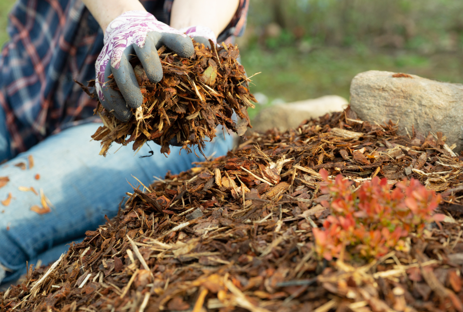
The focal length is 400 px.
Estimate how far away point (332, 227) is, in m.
0.43
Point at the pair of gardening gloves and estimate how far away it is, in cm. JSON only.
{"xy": [145, 47], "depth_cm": 58.9}
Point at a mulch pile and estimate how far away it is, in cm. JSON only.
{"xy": [184, 101], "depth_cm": 63.3}
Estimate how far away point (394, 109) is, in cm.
76.4
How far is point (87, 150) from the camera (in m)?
0.93
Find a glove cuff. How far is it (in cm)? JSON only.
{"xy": [126, 20], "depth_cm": 68.3}
